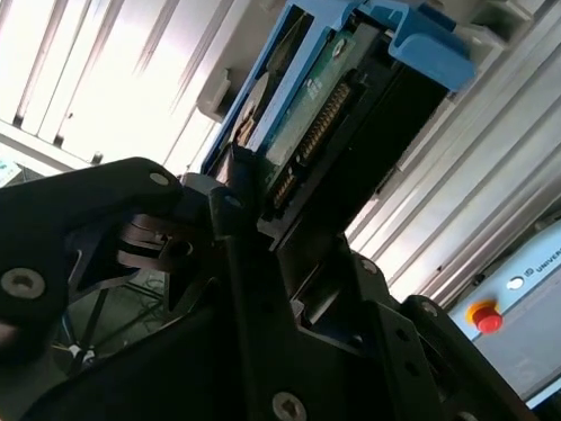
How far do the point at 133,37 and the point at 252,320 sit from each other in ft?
1.23

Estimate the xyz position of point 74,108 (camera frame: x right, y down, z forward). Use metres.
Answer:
(-0.195, -0.097, 0.411)

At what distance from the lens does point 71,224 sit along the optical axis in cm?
8.1

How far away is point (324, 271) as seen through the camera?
5.11 inches

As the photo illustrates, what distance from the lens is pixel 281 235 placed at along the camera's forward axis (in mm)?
125

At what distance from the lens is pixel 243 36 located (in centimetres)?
39.2

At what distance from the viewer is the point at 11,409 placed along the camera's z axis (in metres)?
0.06

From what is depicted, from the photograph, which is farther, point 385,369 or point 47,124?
point 47,124

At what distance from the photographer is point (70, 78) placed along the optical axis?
1.304 ft

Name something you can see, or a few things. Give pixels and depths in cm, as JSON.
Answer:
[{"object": "disk", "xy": [322, 105], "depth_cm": 12.2}]

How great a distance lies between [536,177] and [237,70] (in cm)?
33.7

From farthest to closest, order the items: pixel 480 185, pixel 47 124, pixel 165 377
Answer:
pixel 480 185
pixel 47 124
pixel 165 377

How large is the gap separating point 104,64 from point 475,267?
465mm

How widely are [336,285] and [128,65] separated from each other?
349 mm

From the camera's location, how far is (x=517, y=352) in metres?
0.57

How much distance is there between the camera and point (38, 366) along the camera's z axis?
65 mm

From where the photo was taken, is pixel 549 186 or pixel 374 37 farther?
pixel 549 186

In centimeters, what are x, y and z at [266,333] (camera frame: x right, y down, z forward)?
(-0.2, 2.1, 7.6)
